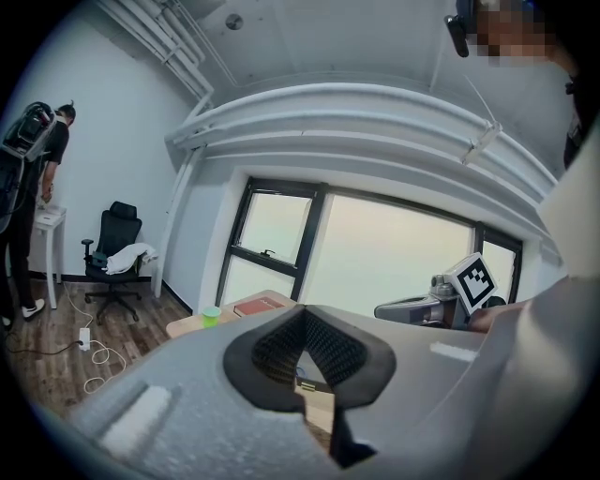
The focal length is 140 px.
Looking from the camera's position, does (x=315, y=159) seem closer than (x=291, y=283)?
Yes

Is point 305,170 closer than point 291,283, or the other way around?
point 305,170

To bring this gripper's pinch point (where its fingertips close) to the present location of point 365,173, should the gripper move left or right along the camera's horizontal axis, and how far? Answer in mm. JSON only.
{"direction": "right", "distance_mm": 472}

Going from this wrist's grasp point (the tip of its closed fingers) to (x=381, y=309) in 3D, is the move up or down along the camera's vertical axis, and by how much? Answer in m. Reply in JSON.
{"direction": "down", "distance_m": 0.068}

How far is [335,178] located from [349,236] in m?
0.535

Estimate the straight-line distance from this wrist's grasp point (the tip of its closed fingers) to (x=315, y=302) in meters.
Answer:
1.287

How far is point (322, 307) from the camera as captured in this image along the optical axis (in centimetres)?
10.2

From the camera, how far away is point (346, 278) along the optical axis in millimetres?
1213

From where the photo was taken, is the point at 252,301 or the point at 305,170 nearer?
the point at 252,301

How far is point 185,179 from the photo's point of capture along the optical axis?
1346 millimetres

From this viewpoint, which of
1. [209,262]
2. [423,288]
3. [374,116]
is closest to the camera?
[374,116]

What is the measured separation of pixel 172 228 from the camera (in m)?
1.584

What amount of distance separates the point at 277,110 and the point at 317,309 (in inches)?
48.90

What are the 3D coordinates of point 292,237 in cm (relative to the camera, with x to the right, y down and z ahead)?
(-9.8, -0.1, 141.8)

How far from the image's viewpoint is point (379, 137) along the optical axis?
0.820m

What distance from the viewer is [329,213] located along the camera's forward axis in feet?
4.401

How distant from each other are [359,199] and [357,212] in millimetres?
133

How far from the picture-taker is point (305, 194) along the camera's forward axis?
4.490ft

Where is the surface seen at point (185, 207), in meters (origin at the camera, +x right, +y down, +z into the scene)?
(-1.540, -0.399, 1.542)

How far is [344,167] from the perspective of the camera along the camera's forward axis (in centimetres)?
102.1

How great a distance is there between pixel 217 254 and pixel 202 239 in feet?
0.754

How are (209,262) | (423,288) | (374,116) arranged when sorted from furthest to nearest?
(209,262), (423,288), (374,116)

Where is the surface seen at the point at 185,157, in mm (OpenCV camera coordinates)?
(-1685, -1170, 1537)

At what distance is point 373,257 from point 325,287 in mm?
510

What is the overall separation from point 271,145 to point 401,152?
1171 millimetres

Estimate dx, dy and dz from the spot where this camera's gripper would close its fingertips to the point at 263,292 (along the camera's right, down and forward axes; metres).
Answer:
(-0.283, 0.343, 0.865)

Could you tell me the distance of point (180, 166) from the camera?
152.9 cm
